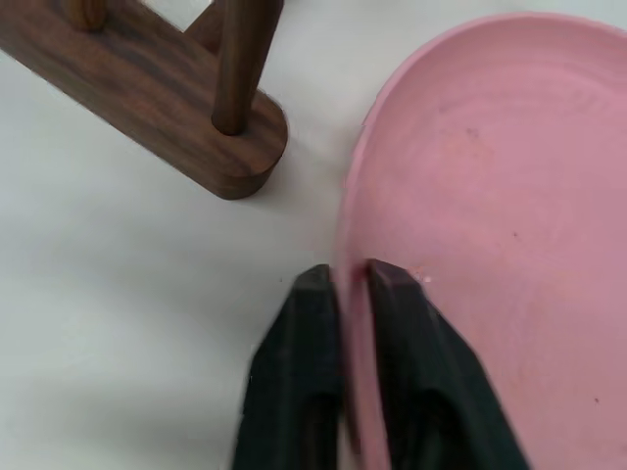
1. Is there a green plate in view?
No
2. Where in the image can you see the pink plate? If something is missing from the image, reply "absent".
column 491, row 197
